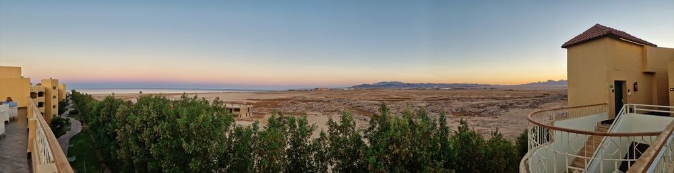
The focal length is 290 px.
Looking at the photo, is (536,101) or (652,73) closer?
(652,73)

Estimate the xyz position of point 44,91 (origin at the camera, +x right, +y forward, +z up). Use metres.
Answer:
(-28.26, 27.95, -0.46)

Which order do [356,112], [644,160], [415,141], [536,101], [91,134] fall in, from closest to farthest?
[644,160]
[415,141]
[91,134]
[356,112]
[536,101]

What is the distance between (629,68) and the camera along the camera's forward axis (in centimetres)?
1416

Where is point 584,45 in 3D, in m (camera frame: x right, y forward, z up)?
(12.15, 14.21, 2.02)

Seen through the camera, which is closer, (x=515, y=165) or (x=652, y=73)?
(x=515, y=165)

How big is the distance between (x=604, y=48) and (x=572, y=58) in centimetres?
169

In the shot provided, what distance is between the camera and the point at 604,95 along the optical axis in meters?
13.2

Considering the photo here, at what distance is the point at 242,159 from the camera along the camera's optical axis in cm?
970

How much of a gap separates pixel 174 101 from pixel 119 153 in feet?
9.39

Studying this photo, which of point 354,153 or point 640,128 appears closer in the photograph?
point 354,153

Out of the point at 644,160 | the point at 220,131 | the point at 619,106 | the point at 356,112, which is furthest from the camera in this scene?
the point at 356,112

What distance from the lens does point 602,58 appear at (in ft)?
43.7

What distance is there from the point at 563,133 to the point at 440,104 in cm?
4195

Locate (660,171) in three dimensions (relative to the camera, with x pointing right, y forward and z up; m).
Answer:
(4.90, 4.38, -1.28)

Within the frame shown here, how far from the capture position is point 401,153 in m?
7.25

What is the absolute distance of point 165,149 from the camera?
9.56 metres

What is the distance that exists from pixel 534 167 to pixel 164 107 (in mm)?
13742

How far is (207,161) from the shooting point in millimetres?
9391

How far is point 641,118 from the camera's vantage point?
11703 mm

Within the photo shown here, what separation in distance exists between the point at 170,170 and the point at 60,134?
69.3ft

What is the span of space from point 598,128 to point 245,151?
14802 millimetres

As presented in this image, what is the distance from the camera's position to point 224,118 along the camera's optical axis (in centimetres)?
1109
